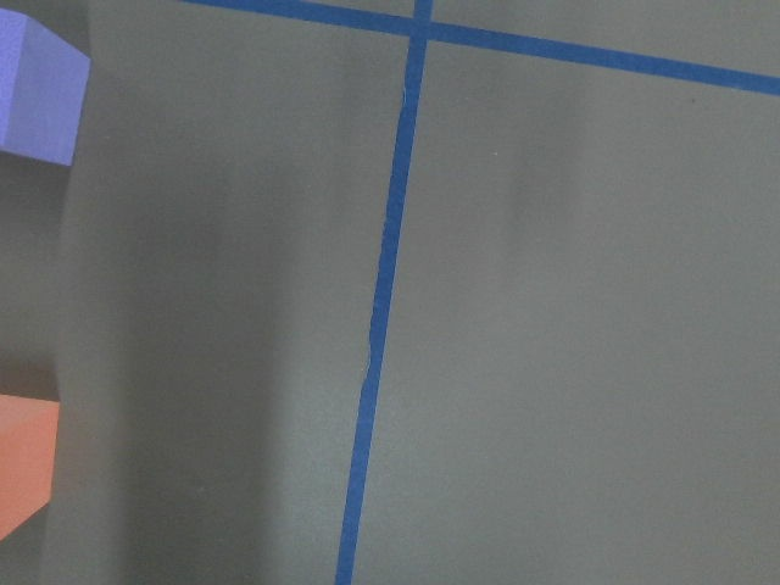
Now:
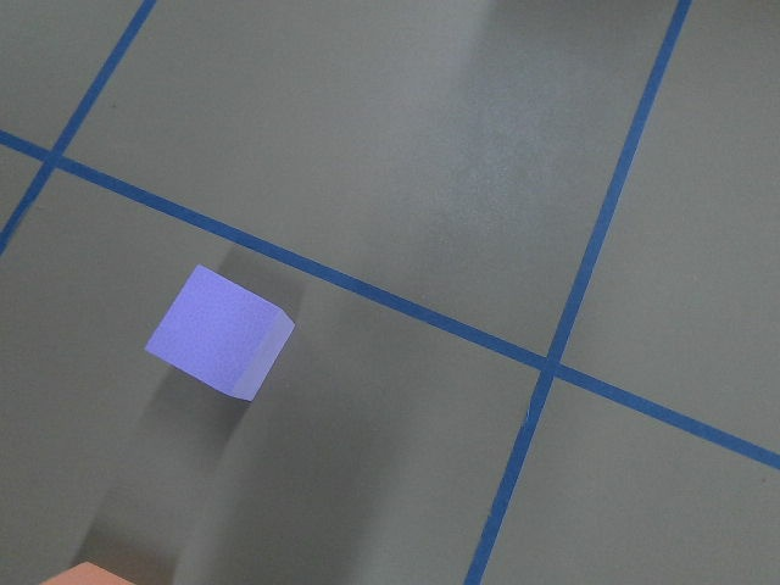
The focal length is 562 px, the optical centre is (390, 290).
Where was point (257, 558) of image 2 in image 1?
[142, 335]
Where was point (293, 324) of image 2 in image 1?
[86, 58]
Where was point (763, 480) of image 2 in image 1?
[691, 100]
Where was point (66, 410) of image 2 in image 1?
out of view
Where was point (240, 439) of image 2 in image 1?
[75, 214]
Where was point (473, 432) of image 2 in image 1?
[345, 132]
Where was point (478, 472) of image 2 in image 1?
[362, 177]
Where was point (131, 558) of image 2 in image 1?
[4, 372]
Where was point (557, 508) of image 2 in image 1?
[460, 193]
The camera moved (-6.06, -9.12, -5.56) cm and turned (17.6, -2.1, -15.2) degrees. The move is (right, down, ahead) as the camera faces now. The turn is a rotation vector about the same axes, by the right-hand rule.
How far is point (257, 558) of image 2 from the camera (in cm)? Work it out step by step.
Match in image 1: (142, 335)
Lens distortion: small
Without the rotation = (142, 335) rotated by (-17.6, 2.1, 15.2) degrees = (127, 445)
Shift in x = 127 - 257 = -130 px
Pixels from centre = 127 - 390 = -263 px
Depth = (focal length × move right - pixels from centre × move ahead) / shift = (562 × (-6.06) - (-263) × (-5.56)) / (-130) = (-3405.72 - 1462.28) / (-130) = -4868 / (-130) = 37.4 cm
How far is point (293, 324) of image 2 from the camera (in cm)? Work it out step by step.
Match in image 1: (86, 58)
Lens distortion: small
Without the rotation = (86, 58) rotated by (-17.6, 2.1, 15.2) degrees = (180, 183)
Shift in y = 183 - 324 = -141 px
Pixels from centre = 183 - 290 = -107 px
Depth = (focal length × move down - pixels from centre × move ahead) / shift = (562 × (-9.12) - (-107) × (-5.56)) / (-141) = (-5125.44 - 594.92) / (-141) = -5720.36 / (-141) = 40.6 cm
